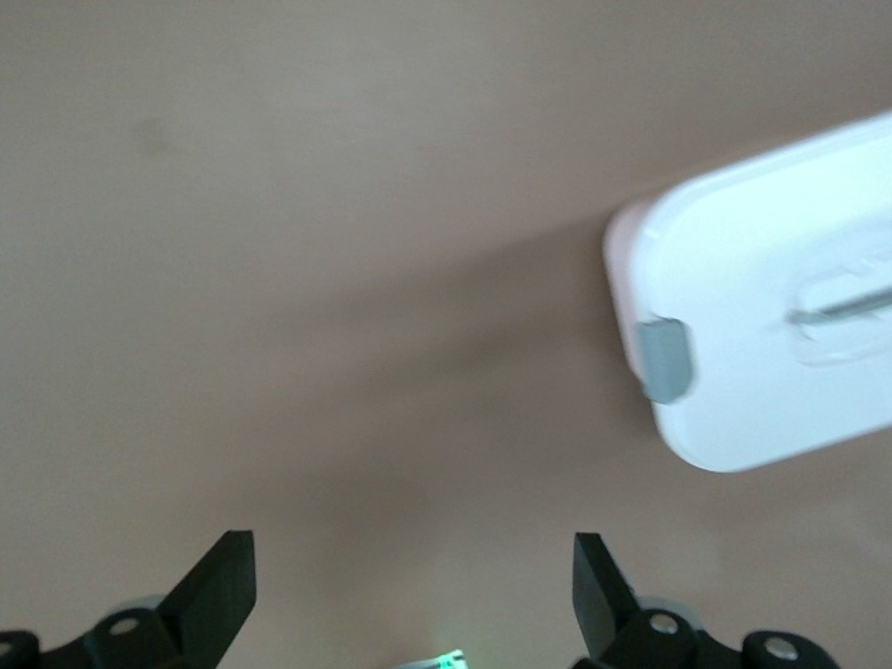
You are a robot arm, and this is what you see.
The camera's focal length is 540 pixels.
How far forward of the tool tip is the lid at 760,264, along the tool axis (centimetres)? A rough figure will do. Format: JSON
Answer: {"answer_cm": 22}
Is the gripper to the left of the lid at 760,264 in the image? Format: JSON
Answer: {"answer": true}
